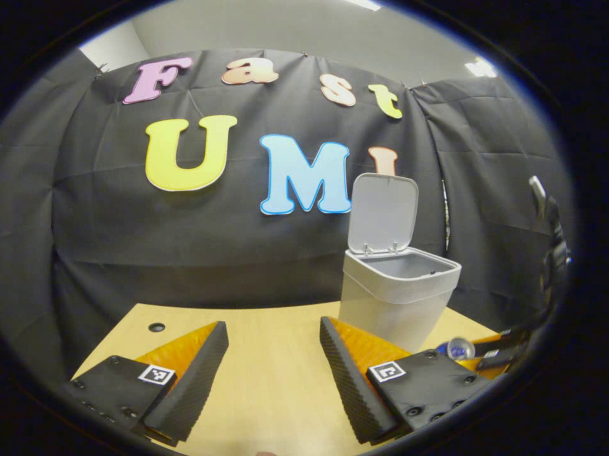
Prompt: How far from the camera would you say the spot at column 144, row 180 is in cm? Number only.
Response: 55.3

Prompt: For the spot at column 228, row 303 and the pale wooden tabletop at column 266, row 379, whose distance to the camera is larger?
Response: spot at column 228, row 303

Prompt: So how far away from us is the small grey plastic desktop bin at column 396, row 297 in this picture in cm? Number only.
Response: 29.9

